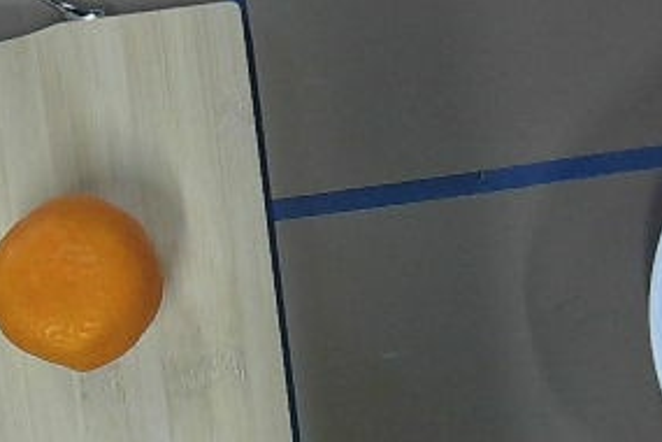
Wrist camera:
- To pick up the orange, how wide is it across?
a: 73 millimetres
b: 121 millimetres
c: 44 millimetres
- a
